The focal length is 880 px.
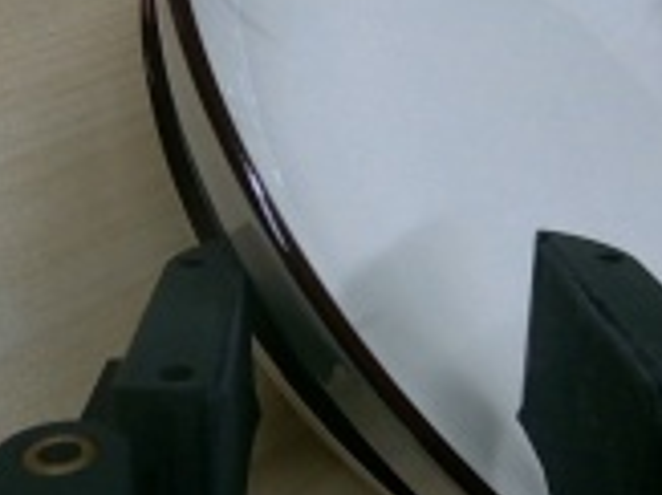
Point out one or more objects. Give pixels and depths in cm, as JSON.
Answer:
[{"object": "top plate", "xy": [603, 71], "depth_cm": 19.6}]

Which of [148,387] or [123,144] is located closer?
[148,387]

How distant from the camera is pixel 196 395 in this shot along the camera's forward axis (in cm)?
6.9

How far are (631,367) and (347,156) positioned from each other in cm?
8.8

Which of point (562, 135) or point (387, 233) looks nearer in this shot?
point (387, 233)

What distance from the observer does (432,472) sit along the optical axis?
8.4 cm

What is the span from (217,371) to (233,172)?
0.024 meters

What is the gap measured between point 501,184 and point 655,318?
9.5 cm

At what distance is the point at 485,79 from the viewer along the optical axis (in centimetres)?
18.1

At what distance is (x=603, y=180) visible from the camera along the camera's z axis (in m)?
0.183

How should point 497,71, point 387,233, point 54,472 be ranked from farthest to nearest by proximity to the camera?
point 497,71, point 387,233, point 54,472

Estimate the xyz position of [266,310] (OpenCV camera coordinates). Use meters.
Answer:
(-0.007, 0.007, 0.093)

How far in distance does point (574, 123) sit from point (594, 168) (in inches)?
0.42

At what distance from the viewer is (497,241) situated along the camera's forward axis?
0.164m

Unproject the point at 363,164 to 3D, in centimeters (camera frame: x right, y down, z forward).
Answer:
(0.6, -1.5, 15.6)

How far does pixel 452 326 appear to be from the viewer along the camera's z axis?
14.6cm

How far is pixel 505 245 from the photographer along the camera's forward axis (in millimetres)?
165

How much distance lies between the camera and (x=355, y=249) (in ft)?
0.469
